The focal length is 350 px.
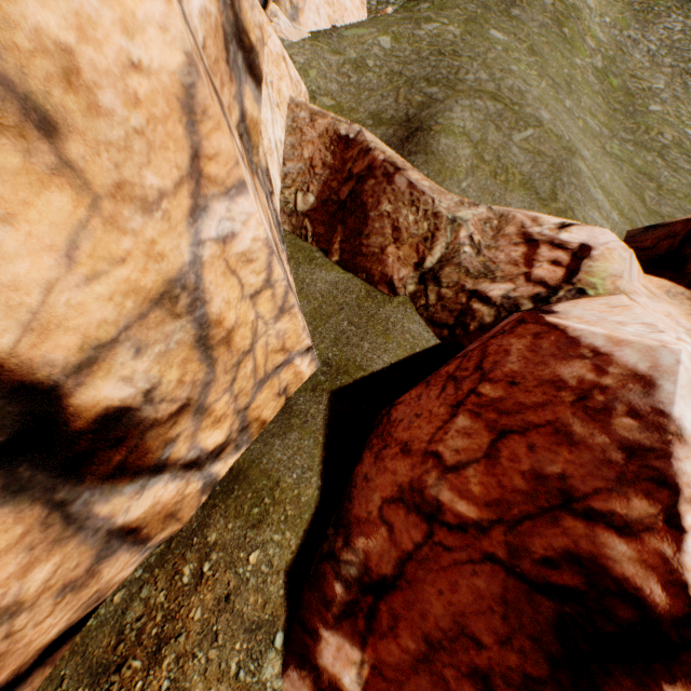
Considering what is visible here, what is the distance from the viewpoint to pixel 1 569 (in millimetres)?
3602

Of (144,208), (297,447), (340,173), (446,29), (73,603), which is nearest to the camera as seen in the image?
(144,208)

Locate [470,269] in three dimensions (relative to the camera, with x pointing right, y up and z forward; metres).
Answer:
(3.33, 2.03, 9.22)

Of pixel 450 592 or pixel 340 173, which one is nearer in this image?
pixel 450 592

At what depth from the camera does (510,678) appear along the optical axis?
3.87 m

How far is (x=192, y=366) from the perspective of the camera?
16.1ft

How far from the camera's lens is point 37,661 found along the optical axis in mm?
4848

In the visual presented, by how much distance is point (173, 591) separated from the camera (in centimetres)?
561

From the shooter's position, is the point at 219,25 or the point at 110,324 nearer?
the point at 110,324

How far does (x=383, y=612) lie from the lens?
469 cm

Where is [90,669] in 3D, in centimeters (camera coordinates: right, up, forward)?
(-376, -478, 509)

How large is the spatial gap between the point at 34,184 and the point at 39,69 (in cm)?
78

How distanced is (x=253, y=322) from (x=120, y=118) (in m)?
3.38

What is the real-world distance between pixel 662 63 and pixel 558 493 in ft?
128

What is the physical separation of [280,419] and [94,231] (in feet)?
18.0

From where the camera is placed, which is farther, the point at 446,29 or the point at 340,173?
the point at 446,29

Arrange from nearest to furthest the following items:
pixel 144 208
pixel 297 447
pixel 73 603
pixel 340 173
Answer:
pixel 144 208, pixel 73 603, pixel 297 447, pixel 340 173

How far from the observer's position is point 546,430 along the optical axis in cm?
468

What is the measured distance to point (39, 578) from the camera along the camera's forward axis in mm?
4070

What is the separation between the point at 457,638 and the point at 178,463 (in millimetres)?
4611

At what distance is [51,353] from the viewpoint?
3188 mm

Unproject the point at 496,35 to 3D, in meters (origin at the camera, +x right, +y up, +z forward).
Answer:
(8.59, 17.70, 19.70)

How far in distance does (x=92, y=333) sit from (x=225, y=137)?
278cm
